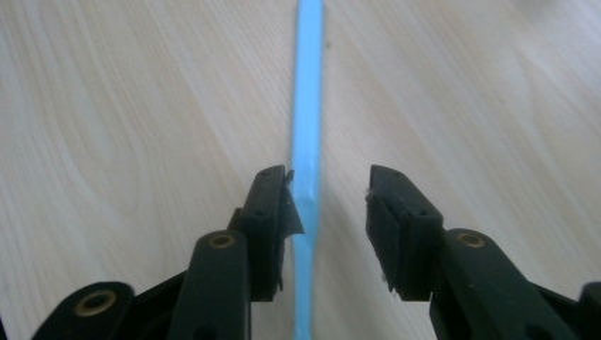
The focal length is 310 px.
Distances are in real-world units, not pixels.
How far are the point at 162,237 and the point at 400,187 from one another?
10.5 cm

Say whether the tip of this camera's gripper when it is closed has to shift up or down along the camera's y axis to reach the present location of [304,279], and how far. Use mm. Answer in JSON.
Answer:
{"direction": "down", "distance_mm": 41}

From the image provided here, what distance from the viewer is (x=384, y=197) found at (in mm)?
86

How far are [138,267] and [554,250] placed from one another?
183mm

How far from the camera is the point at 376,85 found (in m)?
0.151

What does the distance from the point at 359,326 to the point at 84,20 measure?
0.199 meters

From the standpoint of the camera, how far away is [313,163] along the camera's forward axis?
0.139m

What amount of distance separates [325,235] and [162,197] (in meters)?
0.075

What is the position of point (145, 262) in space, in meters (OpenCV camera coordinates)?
(-0.067, 0.041, 0.133)

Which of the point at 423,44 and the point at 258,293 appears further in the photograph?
the point at 423,44

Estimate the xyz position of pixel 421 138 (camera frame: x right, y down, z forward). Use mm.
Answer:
(57, -15, 145)

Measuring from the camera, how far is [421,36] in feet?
0.512

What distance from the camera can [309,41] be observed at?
0.150 m

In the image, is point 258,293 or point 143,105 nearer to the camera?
point 258,293

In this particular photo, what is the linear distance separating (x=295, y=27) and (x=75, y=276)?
154 mm

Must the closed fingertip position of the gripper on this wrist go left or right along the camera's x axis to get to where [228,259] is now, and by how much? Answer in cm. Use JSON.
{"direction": "left", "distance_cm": 2.3}

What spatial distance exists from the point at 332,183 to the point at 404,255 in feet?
0.228

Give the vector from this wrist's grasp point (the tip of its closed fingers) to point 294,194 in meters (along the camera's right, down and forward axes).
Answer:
(-0.011, 0.005, 0.025)

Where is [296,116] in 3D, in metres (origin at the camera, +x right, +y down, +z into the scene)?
(-0.001, -0.025, 0.144)

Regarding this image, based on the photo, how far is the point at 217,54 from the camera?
6.06 inches

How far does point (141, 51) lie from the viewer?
15.4 centimetres

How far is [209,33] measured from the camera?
15.6 cm

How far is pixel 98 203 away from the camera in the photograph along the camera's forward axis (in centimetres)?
13.8

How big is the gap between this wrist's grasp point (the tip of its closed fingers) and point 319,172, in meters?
0.030

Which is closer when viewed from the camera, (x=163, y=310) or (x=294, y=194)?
(x=163, y=310)
